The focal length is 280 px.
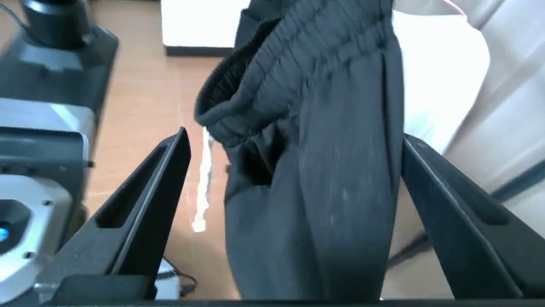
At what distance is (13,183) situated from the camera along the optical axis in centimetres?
33.5

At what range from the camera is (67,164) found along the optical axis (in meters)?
0.39

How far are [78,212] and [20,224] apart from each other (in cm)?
6.8

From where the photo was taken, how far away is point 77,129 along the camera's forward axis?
40.8 centimetres

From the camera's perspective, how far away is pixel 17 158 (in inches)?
14.52

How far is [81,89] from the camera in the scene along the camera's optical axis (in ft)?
1.55

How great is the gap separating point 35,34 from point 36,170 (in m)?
0.27

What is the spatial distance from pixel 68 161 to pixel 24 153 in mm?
52

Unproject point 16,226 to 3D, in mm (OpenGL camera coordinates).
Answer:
(-298, -83, -317)

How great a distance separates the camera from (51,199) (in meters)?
0.34

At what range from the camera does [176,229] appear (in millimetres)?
1201

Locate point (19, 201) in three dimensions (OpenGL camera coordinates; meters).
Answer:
(-0.304, -0.056, -0.326)

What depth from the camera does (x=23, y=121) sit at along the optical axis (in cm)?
38.1

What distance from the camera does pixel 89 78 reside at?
491 millimetres

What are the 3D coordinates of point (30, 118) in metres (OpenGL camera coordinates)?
(-0.345, 0.052, -0.388)

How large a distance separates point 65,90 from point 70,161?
145 millimetres
